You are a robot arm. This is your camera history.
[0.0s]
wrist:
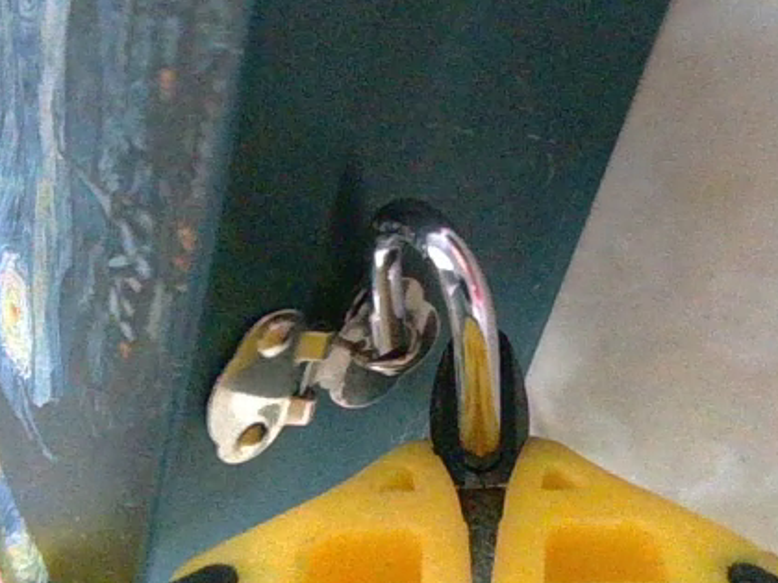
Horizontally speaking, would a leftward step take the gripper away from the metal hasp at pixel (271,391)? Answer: No.
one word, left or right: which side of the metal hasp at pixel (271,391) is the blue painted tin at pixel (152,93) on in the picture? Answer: Left.
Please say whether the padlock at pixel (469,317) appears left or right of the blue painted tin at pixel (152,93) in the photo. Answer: Right.
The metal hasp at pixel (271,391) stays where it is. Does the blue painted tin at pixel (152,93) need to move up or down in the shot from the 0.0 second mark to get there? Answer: Down.
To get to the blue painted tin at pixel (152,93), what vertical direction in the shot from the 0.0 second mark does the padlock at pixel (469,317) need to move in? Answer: Up.
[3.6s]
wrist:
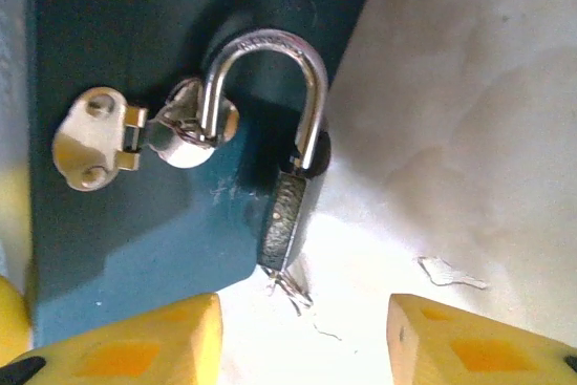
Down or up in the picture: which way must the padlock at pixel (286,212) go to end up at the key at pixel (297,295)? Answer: Down.
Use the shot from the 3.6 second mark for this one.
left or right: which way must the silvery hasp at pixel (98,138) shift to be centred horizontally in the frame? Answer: Right.
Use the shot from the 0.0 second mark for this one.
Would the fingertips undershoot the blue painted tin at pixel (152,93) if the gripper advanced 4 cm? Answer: No.
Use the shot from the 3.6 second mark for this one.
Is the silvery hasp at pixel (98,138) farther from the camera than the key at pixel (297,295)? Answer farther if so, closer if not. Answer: Closer.
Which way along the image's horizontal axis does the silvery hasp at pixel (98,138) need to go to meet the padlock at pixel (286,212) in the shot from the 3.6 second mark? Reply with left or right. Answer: Right.
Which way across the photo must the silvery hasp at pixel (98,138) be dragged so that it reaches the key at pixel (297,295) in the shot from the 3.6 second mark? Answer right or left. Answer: Right.
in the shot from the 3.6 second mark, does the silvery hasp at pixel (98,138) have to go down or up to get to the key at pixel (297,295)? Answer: Down.
